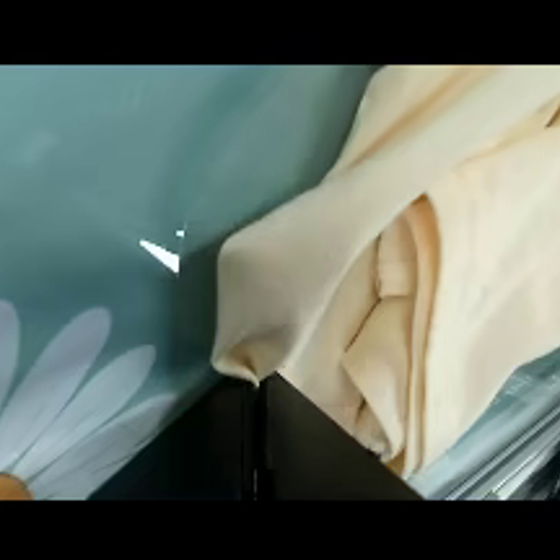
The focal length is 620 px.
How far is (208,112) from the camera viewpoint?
111mm

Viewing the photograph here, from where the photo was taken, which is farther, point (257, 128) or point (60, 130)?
point (257, 128)

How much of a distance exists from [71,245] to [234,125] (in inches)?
1.45

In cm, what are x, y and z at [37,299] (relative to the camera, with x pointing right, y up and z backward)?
(-4.2, -0.3, -10.8)

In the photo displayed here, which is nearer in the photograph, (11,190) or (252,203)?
(11,190)

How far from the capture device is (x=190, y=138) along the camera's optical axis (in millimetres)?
111

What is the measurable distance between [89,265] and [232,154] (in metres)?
0.034

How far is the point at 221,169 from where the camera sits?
119 millimetres

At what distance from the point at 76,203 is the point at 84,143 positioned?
0.41 inches

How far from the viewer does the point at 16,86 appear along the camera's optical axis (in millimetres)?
89

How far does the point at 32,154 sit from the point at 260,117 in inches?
1.69

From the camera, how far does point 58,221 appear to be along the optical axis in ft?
0.338

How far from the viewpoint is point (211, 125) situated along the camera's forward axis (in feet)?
0.369

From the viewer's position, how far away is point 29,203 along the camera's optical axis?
0.099 m

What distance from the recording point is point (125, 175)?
0.107 m

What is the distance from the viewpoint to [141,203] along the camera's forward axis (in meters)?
0.111

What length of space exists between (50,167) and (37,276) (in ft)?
0.064

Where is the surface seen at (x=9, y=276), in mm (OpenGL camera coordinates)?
(-45, 1, -102)

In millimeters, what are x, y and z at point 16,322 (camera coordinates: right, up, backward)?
(-46, -7, -107)

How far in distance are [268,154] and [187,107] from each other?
0.071ft
